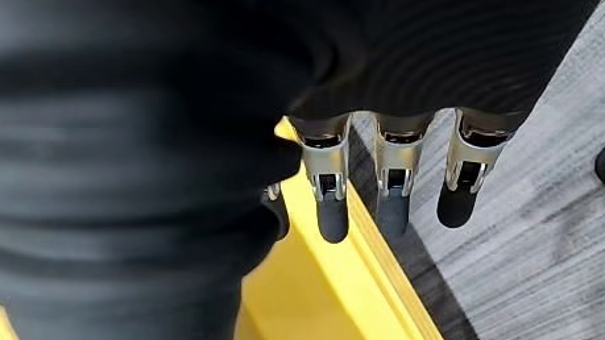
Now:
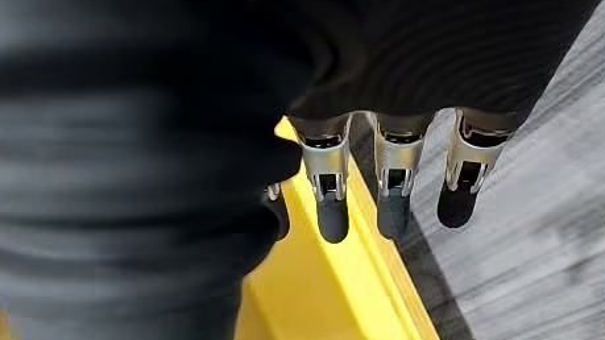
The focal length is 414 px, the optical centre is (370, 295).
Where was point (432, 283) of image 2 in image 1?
[413, 252]
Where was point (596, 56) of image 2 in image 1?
out of view
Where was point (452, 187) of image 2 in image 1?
on the gripper
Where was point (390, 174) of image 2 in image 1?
on the gripper
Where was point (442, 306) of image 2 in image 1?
[424, 274]
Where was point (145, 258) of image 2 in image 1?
on the gripper
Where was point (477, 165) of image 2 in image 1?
on the gripper
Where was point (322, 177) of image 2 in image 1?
on the gripper
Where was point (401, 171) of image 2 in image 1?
on the gripper
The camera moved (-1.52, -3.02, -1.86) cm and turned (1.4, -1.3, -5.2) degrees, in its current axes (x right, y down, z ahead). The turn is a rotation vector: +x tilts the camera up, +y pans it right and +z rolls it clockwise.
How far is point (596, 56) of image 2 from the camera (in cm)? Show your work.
In image 1: out of view, so can't triangulate
Estimated depth ≈ 54.6 cm
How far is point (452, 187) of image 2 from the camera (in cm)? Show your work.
In image 1: it moves with the camera, so can't triangulate
Estimated depth ≈ 15.6 cm
